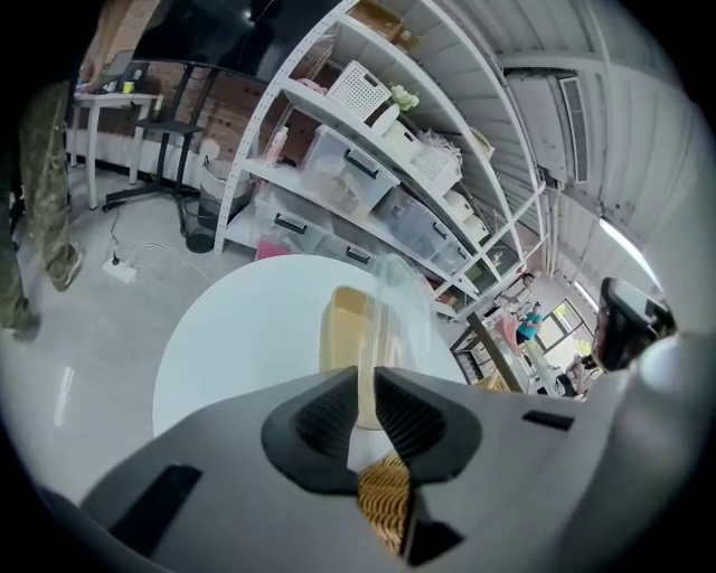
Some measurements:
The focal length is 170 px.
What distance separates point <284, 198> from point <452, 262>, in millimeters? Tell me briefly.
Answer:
Straight line: 1489 mm.
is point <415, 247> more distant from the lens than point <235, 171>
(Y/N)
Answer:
Y.
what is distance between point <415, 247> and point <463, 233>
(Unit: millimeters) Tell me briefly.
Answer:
Around 491 mm, point to point.
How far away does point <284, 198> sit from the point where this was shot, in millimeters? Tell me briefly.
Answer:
Approximately 1026 mm.
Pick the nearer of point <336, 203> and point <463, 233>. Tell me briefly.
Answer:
That's point <336, 203>.
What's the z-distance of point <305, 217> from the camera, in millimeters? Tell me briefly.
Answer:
Estimated at 971 mm.
